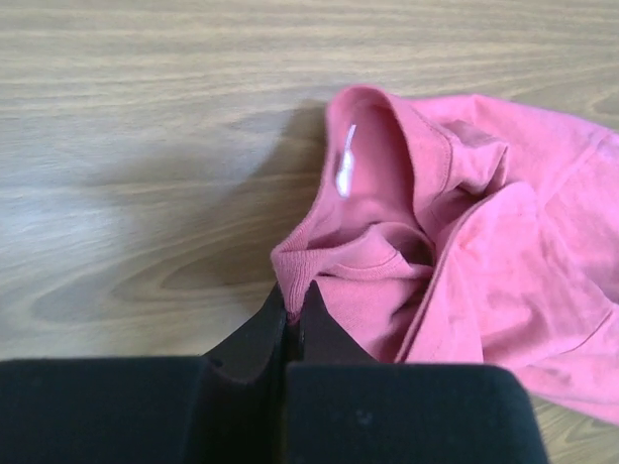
Operator: Depth-wise, which is further back, the point at x=10, y=129 or the point at x=351, y=453?
Robot: The point at x=10, y=129 sits farther back.
Operator: Depth check: which is nearer the camera, the point at x=566, y=49 or the point at x=321, y=47?
Robot: That would be the point at x=321, y=47.
Operator: depth from camera for the point at x=131, y=243
Robot: The depth is 0.194 m.
Operator: For this image, determine the depth of the point at x=76, y=333.
Robot: It's about 0.188 m away.
Operator: At what distance from the camera does the point at x=62, y=127 appear?
Robot: The camera is 0.180 m from the point at x=62, y=127.
